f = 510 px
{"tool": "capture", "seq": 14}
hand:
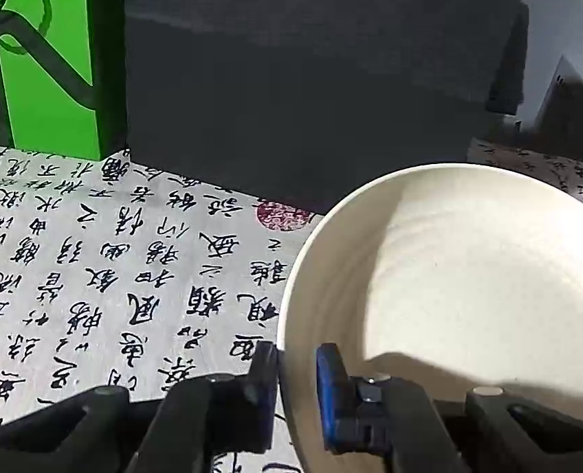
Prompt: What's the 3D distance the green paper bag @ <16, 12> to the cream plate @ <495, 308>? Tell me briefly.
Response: roughly 0.387 metres

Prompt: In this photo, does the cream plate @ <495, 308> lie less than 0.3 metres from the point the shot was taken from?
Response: Yes.

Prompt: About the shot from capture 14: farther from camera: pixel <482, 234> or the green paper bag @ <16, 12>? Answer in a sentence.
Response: The green paper bag @ <16, 12> is further away.

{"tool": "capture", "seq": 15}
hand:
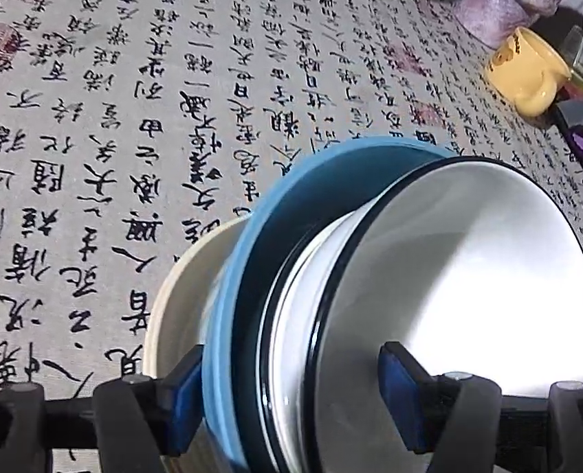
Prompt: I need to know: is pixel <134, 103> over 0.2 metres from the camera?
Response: Yes.

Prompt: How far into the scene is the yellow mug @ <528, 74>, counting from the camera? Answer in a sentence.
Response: That's 0.576 metres.

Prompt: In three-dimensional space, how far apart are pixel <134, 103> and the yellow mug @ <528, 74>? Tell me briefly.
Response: Roughly 0.489 metres in a straight line.

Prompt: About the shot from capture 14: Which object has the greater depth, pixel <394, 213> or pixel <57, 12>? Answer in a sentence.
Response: The more distant is pixel <57, 12>.

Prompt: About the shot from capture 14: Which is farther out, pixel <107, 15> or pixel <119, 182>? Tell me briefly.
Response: pixel <119, 182>

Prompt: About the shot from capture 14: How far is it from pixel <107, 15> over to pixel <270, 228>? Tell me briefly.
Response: 0.209 metres or so.

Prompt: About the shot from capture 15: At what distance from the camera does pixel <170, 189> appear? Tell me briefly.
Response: Roughly 0.296 metres.

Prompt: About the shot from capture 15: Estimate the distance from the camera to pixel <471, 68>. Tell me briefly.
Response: Around 0.624 metres.

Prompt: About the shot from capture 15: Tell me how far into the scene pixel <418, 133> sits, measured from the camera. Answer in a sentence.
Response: I'd estimate 0.457 metres.

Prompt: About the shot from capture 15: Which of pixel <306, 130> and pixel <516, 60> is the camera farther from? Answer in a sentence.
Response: I'd go with pixel <516, 60>.

